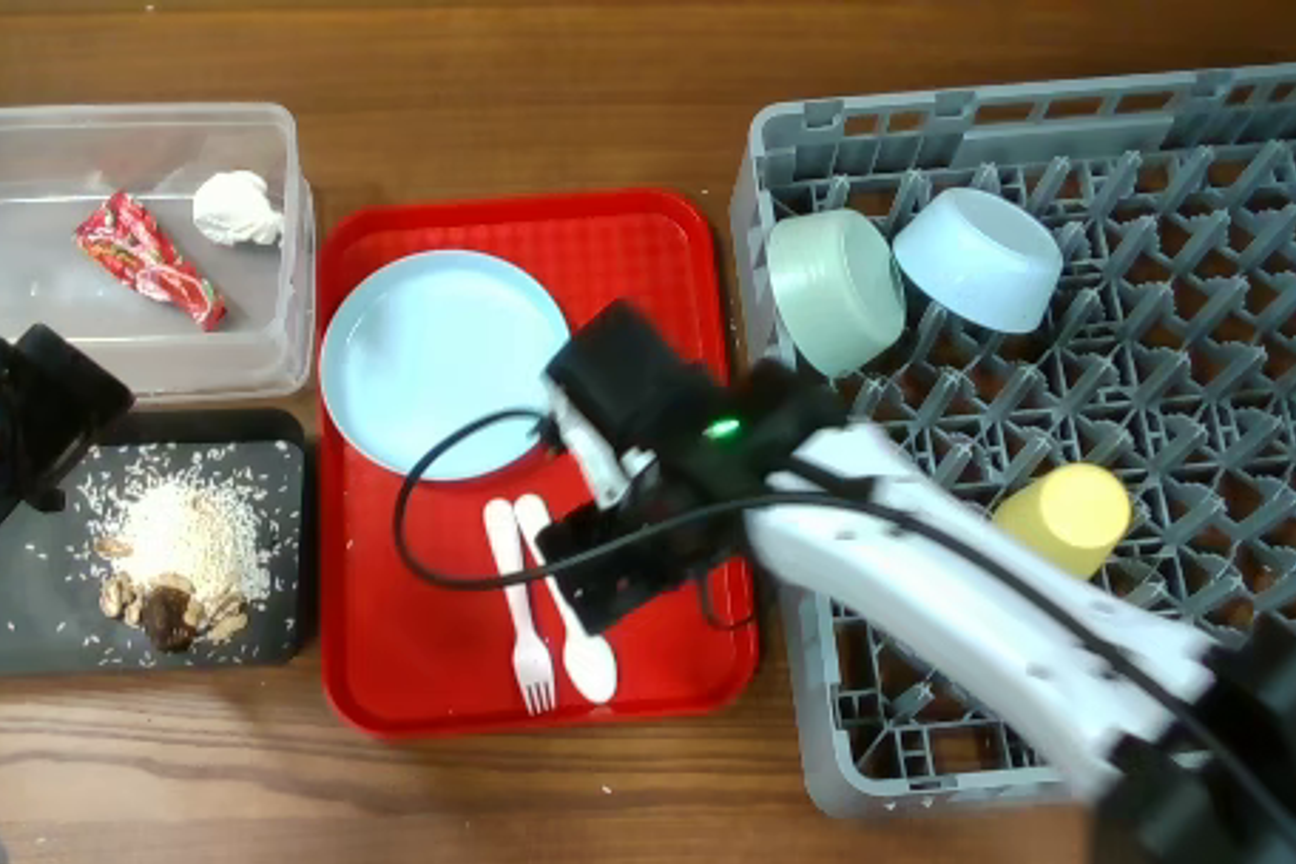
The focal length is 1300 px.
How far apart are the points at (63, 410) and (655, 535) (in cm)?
30.8
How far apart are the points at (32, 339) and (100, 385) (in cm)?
4.6
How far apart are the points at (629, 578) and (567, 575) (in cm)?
3.6
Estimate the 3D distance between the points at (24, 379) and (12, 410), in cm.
4.4
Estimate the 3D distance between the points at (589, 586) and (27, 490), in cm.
29.4
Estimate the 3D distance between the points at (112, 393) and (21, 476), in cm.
6.8
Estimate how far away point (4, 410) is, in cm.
60.4
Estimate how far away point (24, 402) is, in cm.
65.7
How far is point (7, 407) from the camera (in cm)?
61.1
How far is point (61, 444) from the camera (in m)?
0.657
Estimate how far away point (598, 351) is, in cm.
60.2
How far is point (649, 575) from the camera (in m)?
0.710
